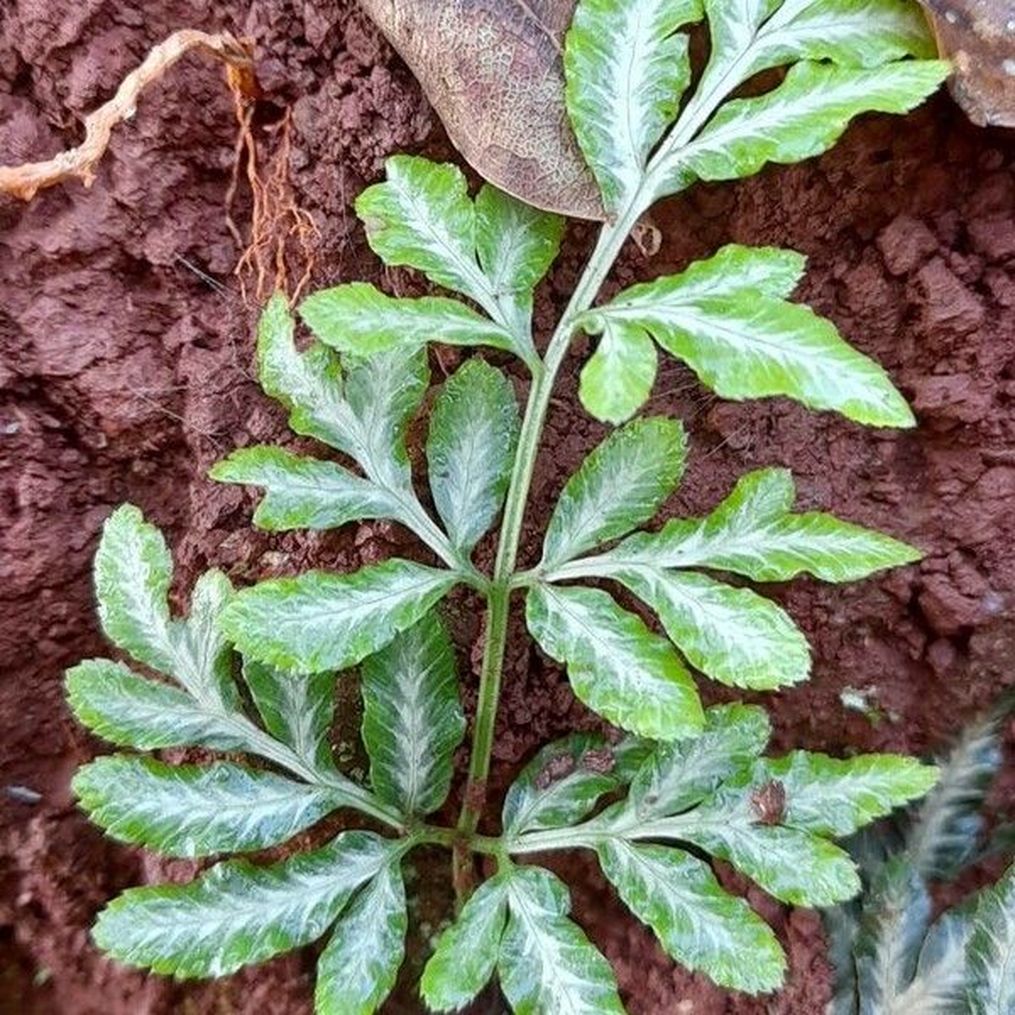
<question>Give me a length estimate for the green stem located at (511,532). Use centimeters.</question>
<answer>8.8cm</answer>
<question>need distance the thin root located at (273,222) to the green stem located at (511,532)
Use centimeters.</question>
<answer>5.1cm</answer>
